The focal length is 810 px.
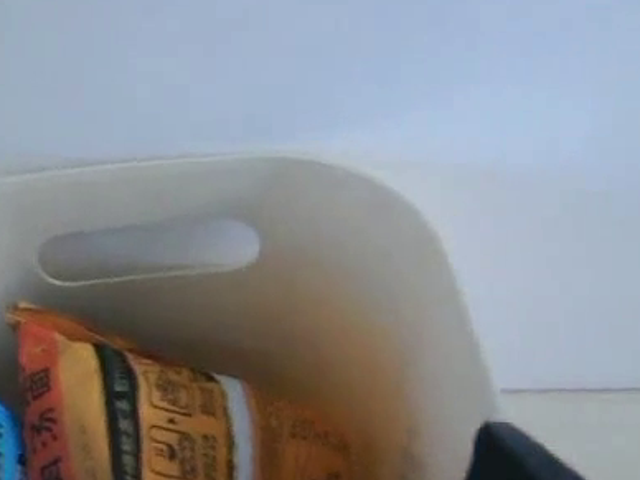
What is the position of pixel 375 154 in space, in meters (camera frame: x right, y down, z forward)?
(0.017, -0.026, 0.251)

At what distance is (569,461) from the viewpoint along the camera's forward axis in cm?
34.5

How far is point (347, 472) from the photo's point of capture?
11.04 inches

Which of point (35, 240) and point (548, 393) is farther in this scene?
point (548, 393)

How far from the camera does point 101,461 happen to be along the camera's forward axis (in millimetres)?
216

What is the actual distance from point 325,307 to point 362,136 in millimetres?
60

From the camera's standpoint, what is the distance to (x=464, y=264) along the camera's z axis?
29.6cm

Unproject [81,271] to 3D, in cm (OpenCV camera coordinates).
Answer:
(-8.3, 1.1, 27.5)

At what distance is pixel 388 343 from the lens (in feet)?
0.804

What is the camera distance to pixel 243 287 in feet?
0.937

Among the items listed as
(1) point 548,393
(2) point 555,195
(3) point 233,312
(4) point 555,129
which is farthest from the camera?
(1) point 548,393

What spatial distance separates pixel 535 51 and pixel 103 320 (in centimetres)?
16.3

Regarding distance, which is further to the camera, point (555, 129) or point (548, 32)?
point (555, 129)

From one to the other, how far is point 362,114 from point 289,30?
0.120 feet

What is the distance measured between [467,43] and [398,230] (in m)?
0.054

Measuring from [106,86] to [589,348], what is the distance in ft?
0.735

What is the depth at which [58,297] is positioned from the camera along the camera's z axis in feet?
0.877

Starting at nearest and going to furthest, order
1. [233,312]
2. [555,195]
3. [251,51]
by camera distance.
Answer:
[251,51] → [555,195] → [233,312]

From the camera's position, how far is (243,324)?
11.55 inches

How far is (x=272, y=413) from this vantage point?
0.275 metres

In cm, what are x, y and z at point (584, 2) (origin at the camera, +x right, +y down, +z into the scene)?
(6.5, -5.9, 21.2)

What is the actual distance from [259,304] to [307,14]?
0.371 ft

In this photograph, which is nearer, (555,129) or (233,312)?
(555,129)
